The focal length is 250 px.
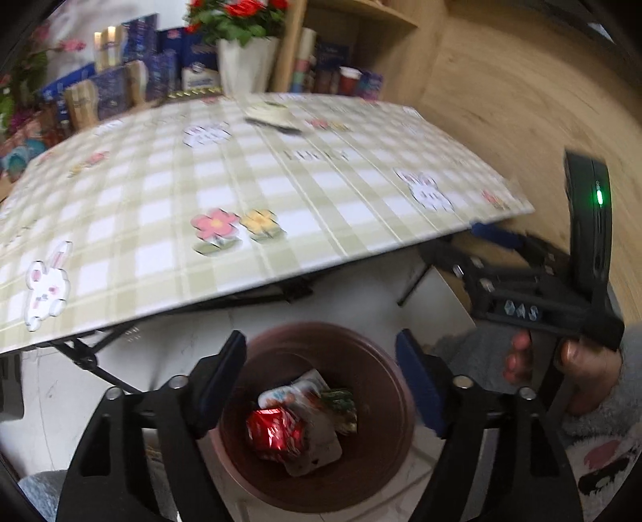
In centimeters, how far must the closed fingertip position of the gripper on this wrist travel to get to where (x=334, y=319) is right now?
61.3

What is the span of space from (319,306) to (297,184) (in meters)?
0.528

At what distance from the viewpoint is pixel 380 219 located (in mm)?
252

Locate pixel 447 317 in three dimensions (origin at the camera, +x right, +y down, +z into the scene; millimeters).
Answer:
(469, 184, 805)

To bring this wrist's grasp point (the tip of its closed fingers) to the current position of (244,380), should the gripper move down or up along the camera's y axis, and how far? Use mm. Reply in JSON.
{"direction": "down", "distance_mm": 136}

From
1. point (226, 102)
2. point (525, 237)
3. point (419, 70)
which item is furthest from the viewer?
point (419, 70)

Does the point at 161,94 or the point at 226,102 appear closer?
the point at 226,102

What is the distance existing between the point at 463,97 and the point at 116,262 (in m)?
0.969

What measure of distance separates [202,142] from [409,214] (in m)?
0.304

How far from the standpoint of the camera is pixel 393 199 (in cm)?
28.4

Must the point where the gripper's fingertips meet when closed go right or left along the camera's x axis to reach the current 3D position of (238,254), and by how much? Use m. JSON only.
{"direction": "left", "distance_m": 0.064}

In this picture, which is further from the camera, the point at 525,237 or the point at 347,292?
the point at 347,292

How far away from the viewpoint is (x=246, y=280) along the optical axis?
0.177 meters

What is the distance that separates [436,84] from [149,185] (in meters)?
0.946

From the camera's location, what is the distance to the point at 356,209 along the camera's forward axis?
25.4cm

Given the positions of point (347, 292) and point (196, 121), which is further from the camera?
point (347, 292)

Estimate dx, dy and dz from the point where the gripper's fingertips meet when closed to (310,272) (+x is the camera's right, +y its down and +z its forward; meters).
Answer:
(-0.007, -0.030, 0.066)

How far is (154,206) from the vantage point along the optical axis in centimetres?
20.6

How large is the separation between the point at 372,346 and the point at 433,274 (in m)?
0.708

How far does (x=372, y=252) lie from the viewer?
221mm

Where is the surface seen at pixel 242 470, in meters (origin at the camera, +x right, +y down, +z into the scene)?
(-0.091, 0.243, 0.211)

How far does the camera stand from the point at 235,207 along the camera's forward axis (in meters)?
0.224

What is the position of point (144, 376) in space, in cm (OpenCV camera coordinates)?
(-47.3, 29.7, 49.5)

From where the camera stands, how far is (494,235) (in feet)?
0.652

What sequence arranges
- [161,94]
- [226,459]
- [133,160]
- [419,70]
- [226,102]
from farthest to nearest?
[419,70], [161,94], [226,102], [133,160], [226,459]

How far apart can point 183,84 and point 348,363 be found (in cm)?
96.1

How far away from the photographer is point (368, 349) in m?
0.331
